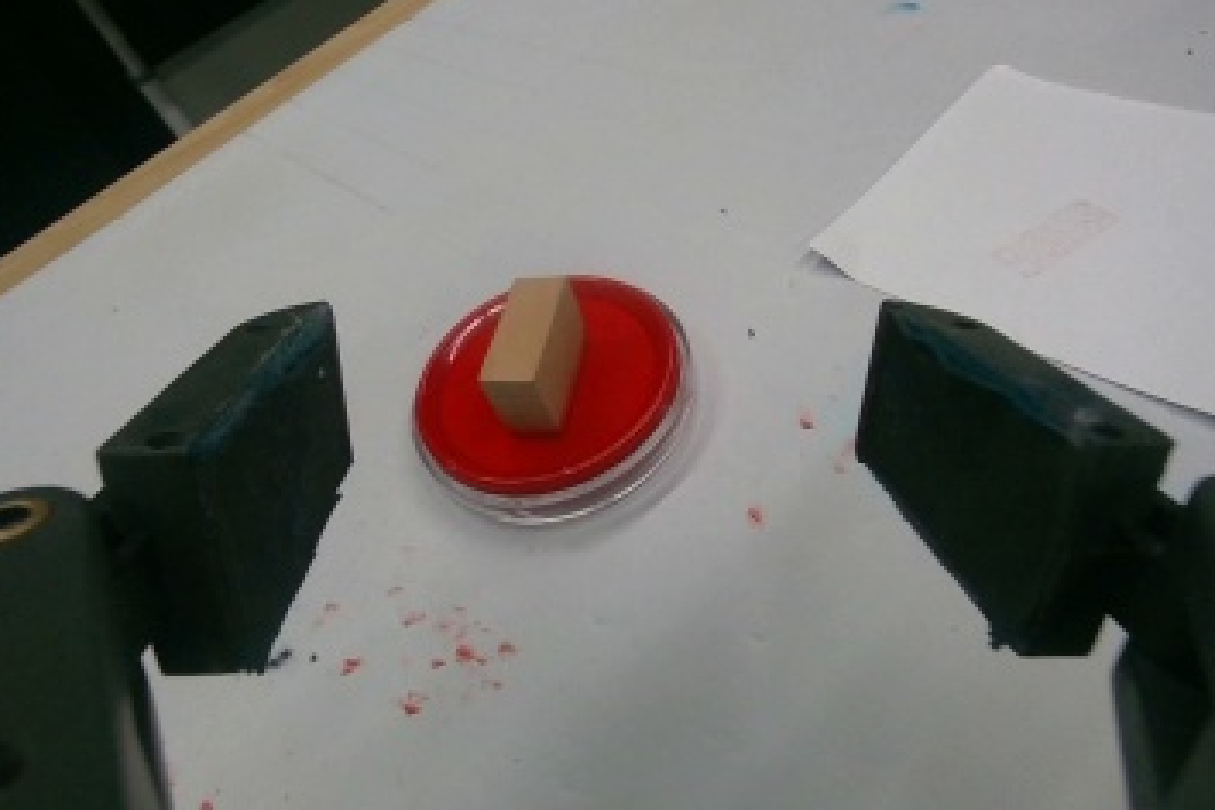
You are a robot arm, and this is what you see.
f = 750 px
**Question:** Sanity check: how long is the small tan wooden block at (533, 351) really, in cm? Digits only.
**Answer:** 4.0

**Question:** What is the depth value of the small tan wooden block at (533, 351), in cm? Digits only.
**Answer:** 18.0

